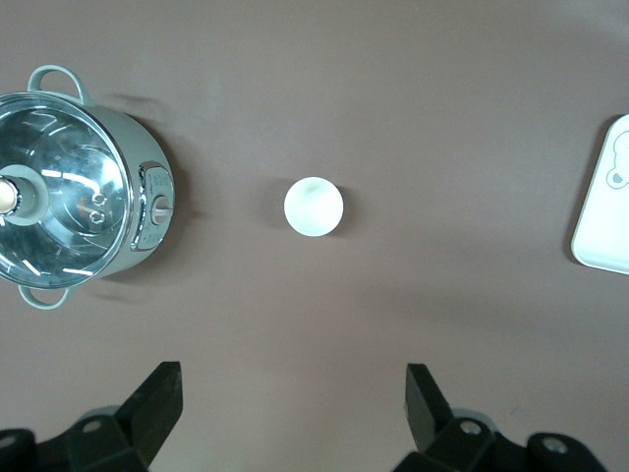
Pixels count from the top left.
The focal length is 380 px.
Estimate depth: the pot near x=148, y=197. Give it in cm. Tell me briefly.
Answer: From the viewpoint of this photo, the pot near x=148, y=197 is 48.6cm away.
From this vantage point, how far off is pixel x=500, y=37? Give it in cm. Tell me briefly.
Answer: Relative to the camera, pixel x=500, y=37 sits at a depth of 52.8cm.
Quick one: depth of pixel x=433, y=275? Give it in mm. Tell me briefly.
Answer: From the viewpoint of this photo, pixel x=433, y=275 is 584mm away.
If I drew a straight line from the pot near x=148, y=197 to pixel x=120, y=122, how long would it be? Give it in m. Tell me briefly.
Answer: The distance separating the pot near x=148, y=197 and pixel x=120, y=122 is roughly 0.111m.
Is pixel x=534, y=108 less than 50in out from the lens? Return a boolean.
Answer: true
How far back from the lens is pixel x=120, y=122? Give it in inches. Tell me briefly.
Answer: Relative to the camera, pixel x=120, y=122 sits at a depth of 19.7in.
